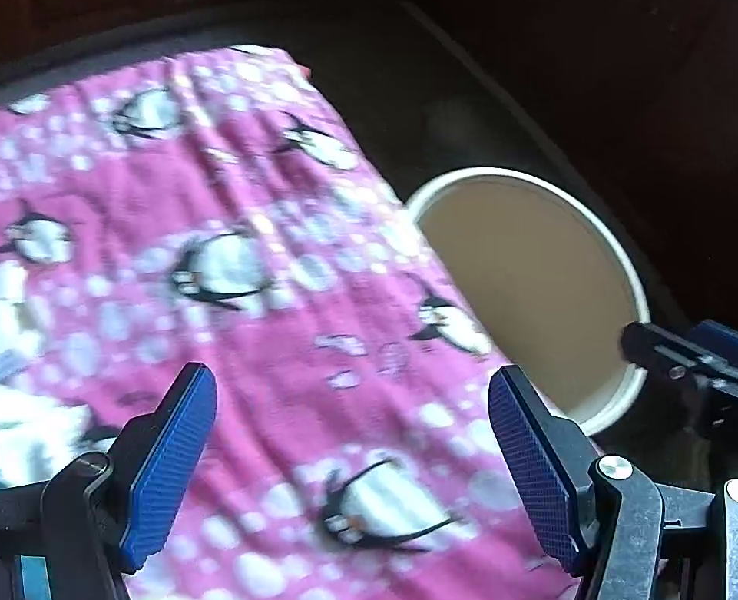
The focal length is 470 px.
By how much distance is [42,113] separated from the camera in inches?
10.32

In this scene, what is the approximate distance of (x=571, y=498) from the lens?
0.234ft

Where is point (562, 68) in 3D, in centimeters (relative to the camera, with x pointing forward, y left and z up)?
(100.0, -48.6, 55.9)

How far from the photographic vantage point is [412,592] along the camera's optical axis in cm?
16.6

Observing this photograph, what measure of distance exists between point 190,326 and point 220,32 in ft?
4.079

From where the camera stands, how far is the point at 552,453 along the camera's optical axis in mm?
82

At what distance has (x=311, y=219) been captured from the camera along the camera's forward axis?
26.7 cm

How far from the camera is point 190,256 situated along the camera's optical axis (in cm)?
24.1

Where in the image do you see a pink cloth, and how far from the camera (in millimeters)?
(282, 248), 255 millimeters

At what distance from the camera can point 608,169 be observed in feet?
3.332

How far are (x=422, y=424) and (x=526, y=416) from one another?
12.8 cm

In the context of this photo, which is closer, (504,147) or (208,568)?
(208,568)

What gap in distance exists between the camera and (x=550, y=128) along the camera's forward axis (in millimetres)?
1124

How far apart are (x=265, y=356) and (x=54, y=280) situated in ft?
0.412

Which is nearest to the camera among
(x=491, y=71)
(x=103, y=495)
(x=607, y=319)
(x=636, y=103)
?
(x=103, y=495)

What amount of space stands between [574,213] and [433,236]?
0.152 meters

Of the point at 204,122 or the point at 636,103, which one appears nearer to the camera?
the point at 204,122

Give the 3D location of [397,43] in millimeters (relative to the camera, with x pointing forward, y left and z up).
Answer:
(1278, -91, 769)
